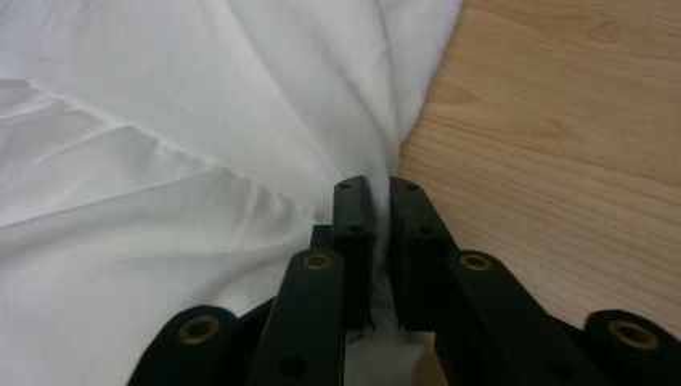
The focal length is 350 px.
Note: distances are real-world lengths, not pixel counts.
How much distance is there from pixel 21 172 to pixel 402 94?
0.12 meters

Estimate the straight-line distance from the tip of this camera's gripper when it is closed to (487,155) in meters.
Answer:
0.05

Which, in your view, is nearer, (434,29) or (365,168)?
(365,168)

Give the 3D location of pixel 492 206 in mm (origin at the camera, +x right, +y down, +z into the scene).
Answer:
(50, 5, 115)

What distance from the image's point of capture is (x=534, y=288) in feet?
0.34

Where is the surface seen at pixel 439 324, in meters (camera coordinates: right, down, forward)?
(0.021, 0.027, 0.073)

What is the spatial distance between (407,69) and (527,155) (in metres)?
0.05

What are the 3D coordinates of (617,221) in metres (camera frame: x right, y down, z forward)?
(0.088, 0.009, 0.110)

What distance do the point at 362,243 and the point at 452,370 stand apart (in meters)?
0.03

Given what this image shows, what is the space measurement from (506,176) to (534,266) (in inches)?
1.23

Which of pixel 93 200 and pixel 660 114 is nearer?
pixel 93 200

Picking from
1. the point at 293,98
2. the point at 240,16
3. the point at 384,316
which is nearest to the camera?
the point at 384,316

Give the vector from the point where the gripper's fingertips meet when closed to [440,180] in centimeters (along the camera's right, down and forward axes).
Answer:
(2.6, -1.1, 0.8)

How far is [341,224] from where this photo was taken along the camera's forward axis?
77 mm

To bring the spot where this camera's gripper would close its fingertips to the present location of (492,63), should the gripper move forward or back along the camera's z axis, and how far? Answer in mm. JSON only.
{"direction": "forward", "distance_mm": 31}

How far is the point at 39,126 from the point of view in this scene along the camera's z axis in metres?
0.12

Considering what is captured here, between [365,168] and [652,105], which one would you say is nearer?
[365,168]

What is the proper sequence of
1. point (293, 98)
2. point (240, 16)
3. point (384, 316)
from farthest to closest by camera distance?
point (240, 16)
point (293, 98)
point (384, 316)

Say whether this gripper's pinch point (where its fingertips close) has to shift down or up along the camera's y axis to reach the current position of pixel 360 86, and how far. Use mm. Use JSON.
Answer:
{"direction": "up", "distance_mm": 42}

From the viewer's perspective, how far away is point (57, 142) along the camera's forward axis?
116 millimetres

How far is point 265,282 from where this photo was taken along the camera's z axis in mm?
90

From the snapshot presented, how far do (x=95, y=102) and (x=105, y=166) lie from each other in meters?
0.04

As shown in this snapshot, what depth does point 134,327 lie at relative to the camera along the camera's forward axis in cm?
8.6

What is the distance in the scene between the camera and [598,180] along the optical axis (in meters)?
0.12

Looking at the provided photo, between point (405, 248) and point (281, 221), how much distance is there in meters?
0.04

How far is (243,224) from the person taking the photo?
97mm

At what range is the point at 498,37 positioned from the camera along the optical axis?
5.88 inches
